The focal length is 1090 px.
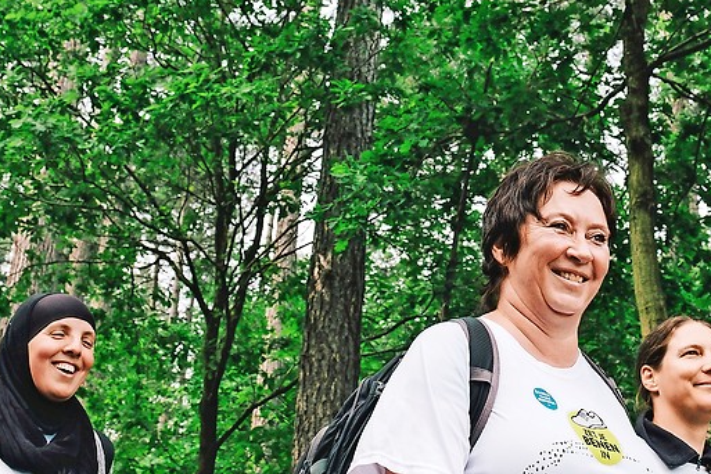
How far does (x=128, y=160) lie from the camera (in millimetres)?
8797

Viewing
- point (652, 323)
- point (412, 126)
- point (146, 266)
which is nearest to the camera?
point (652, 323)

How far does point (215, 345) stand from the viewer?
9312 mm

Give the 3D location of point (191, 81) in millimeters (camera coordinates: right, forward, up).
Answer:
(-1200, 8213, 1166)

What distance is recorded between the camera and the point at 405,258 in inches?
359

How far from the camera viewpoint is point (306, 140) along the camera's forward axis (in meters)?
9.58

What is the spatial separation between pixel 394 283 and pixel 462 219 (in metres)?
2.72

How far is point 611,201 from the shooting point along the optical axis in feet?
7.81

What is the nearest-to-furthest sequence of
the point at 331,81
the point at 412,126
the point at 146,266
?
the point at 412,126 < the point at 331,81 < the point at 146,266

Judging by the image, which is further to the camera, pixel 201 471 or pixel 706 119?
pixel 201 471

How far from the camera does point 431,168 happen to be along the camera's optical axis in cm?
758

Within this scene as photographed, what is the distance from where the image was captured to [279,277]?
10558 mm

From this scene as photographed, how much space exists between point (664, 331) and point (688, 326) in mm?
111

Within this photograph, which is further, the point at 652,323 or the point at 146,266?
the point at 146,266

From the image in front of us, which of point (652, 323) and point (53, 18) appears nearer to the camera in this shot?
point (652, 323)

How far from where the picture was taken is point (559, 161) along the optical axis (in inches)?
94.1

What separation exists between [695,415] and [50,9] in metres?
6.87

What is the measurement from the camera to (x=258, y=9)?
29.7 ft

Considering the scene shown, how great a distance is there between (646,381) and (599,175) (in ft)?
5.24

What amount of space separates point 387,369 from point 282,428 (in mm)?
8382

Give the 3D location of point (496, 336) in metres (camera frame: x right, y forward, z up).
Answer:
(0.29, 2.19, -0.20)

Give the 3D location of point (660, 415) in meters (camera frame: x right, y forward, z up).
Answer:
(1.03, 3.63, -0.60)

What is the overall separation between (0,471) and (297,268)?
7.15 m
